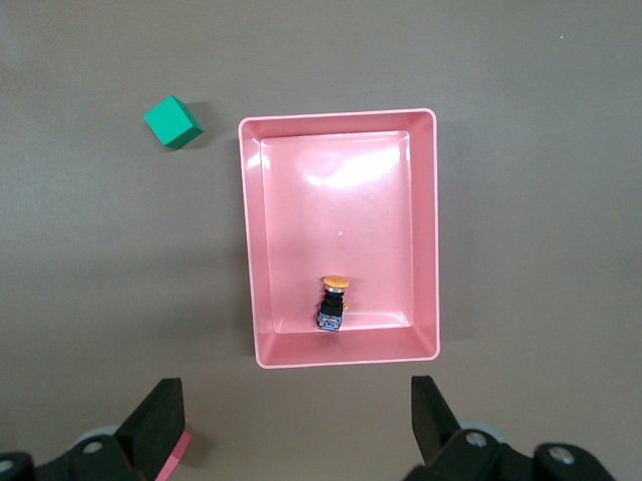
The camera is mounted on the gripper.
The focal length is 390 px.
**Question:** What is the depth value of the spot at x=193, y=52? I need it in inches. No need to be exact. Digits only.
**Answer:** 22

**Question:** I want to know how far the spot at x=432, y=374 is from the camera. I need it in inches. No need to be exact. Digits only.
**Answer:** 24

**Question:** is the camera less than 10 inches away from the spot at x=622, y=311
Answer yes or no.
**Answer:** No.

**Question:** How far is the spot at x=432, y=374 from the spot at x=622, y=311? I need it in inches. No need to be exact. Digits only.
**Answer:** 12

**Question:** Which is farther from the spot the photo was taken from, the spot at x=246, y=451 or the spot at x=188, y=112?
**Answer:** spot at x=246, y=451

